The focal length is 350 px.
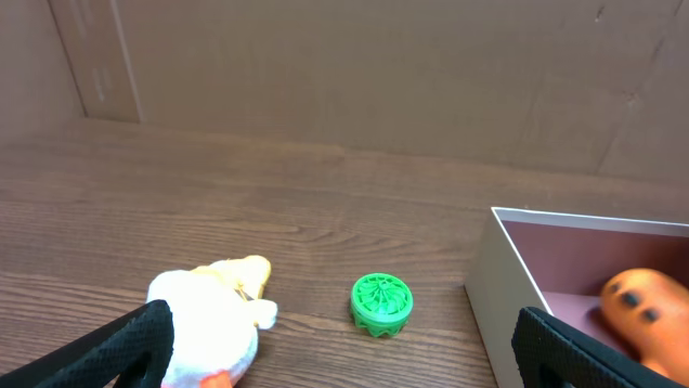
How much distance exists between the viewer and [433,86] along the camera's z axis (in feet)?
1.814

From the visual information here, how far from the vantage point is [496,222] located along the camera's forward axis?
287mm

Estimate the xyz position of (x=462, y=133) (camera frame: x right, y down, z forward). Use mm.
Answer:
(197, -101, 589)

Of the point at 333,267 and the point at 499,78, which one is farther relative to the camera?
the point at 499,78

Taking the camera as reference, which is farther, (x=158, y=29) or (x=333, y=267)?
(x=158, y=29)

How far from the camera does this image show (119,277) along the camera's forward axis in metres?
0.320

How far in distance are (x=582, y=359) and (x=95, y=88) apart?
2.491 feet

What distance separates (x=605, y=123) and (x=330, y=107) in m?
0.442

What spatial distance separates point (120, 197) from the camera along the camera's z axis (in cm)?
43.0

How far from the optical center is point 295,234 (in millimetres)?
396

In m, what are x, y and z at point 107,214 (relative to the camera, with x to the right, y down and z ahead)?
(-0.271, 0.023, 0.400)

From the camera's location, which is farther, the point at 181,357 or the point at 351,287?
the point at 351,287

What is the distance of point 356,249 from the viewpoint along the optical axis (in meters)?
0.382

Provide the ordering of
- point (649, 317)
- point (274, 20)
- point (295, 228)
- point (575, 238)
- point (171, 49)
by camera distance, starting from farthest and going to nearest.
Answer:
point (171, 49) > point (274, 20) > point (295, 228) > point (575, 238) > point (649, 317)

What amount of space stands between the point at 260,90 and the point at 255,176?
0.165m

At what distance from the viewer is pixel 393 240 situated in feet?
1.320

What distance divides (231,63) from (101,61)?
8.96 inches

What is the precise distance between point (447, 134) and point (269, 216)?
33.7 cm

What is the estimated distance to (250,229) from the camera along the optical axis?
15.65 inches

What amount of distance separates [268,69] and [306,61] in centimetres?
6.4

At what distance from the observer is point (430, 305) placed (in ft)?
1.057

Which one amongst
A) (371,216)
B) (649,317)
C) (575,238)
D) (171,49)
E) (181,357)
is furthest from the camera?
(171,49)

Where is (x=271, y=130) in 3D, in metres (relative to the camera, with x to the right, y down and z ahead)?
(-0.128, -0.111, 0.618)
